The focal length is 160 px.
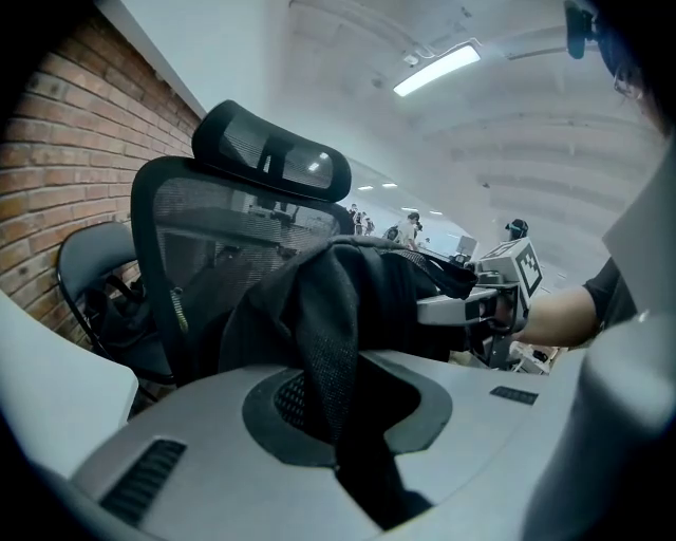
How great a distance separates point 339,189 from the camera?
0.39 metres

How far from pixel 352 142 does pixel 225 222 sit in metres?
3.03

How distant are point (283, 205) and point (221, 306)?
0.25 metres

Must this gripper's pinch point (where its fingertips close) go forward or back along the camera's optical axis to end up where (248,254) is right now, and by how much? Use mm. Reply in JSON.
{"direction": "forward", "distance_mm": 192}

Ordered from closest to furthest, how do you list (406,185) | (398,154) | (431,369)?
(431,369), (398,154), (406,185)

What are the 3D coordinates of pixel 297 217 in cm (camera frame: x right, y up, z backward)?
(-10.0, 12.6, -36.8)

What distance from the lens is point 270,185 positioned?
30.2cm

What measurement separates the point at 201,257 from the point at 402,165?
11.812 feet

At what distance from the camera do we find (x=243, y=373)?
0.219ft

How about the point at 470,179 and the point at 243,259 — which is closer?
the point at 243,259

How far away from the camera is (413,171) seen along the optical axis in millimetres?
2844

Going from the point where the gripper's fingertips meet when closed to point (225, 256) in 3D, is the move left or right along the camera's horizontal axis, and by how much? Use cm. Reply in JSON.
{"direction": "left", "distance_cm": 22.6}

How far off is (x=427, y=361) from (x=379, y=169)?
133.98 inches

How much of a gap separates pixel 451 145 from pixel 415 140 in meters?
0.81

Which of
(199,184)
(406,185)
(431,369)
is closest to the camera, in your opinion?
(431,369)

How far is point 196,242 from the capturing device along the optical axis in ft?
0.74

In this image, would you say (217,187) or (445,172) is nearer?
(217,187)

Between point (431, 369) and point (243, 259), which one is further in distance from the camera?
point (243, 259)

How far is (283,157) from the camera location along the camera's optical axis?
0.30m

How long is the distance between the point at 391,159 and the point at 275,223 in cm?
329.5

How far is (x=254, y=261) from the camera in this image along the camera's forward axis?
31.3 centimetres

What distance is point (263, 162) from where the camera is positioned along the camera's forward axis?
0.899 feet

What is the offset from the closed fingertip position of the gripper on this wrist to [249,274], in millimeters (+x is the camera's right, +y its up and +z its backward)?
(-195, 43, -199)

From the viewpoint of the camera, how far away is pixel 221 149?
19.6 centimetres

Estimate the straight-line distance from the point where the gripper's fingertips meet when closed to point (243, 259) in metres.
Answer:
0.28

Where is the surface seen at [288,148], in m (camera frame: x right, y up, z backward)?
(-0.115, 0.279, -0.307)

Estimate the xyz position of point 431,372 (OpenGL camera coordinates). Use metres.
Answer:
(0.046, -0.052, -0.065)
